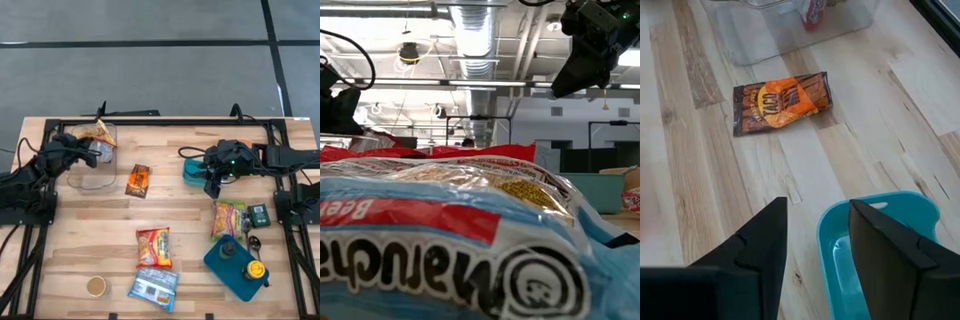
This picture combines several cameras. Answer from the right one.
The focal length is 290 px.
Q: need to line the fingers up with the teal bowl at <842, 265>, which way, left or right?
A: That's right.
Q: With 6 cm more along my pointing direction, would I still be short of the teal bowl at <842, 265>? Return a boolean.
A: True
